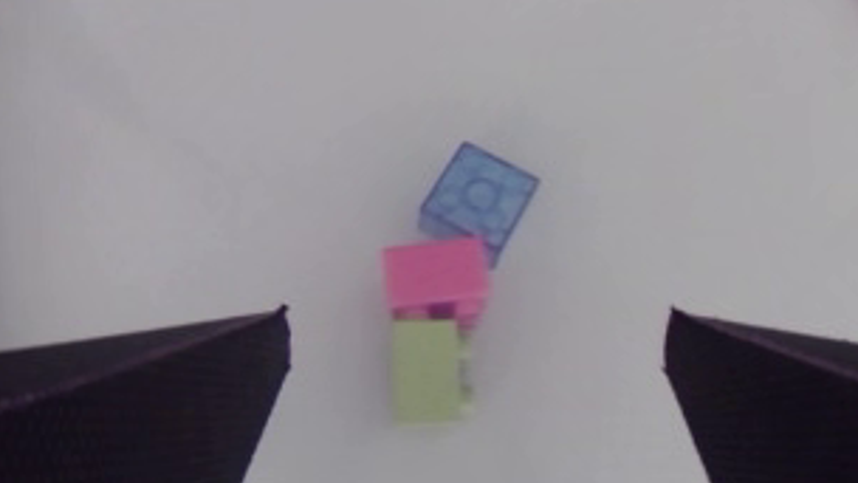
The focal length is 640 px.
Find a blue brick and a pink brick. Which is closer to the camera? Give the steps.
Blue brick: at (478, 196), depth ≈ 22.2 cm
Pink brick: at (433, 278), depth ≈ 19.5 cm
Compare the depths: 19.5 < 22.2
Answer: pink brick
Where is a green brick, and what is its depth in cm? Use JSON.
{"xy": [430, 374], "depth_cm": 18.1}
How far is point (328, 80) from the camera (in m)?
0.26
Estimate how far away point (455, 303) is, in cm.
19.4
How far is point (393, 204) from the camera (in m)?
0.24
